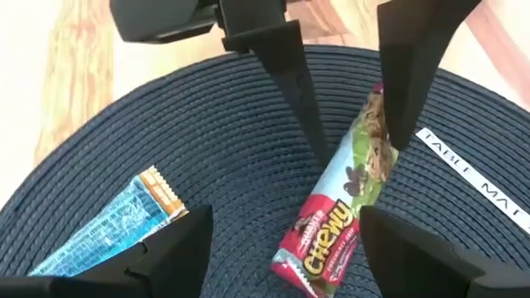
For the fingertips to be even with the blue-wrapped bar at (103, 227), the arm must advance 1.5in.
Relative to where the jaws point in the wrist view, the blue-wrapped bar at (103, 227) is 1.2in down.
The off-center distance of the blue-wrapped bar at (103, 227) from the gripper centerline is 3.6in left.
